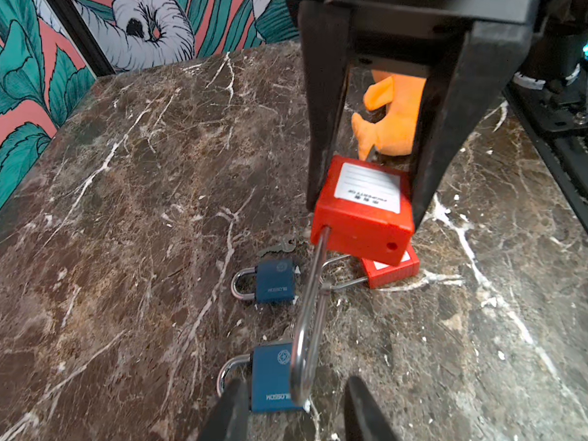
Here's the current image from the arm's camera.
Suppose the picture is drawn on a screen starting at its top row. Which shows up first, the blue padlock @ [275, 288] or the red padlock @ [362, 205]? the red padlock
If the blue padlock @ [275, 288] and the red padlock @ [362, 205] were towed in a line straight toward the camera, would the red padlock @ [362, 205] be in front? yes
